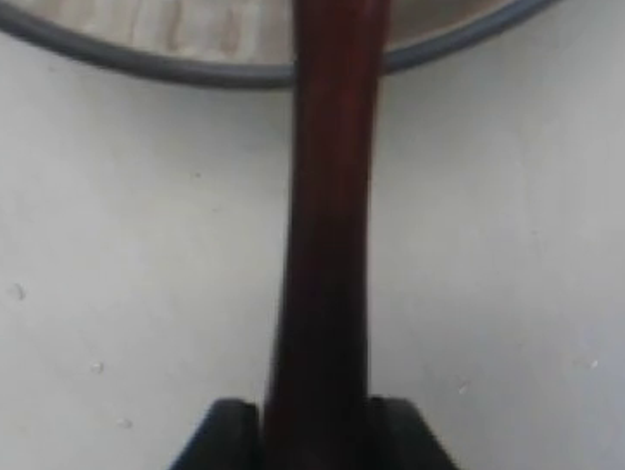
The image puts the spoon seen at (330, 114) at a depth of 4 in.
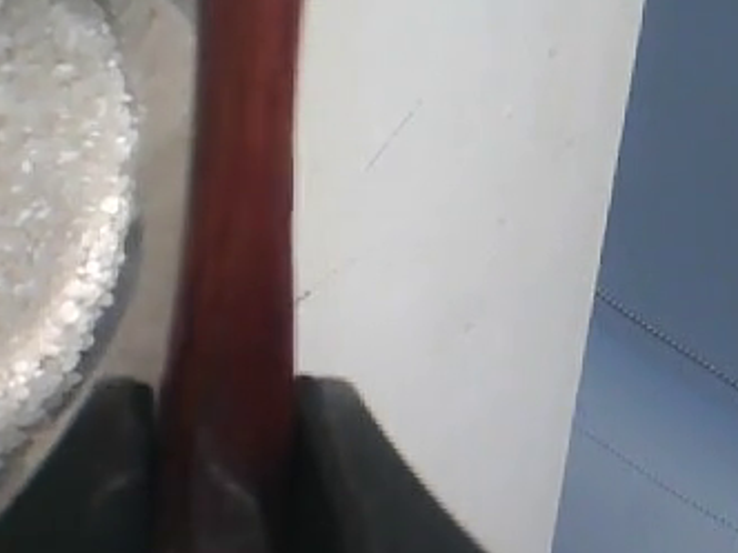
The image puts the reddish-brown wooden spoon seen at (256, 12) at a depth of 4 in.
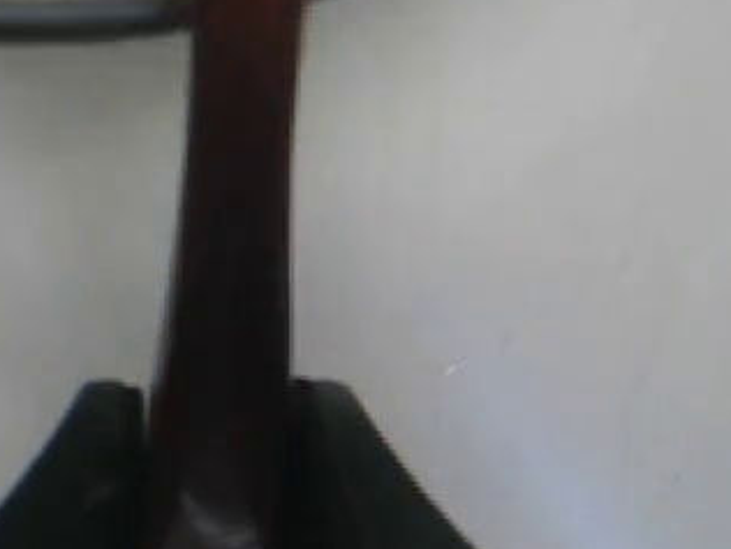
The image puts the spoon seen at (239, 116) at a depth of 4 in.
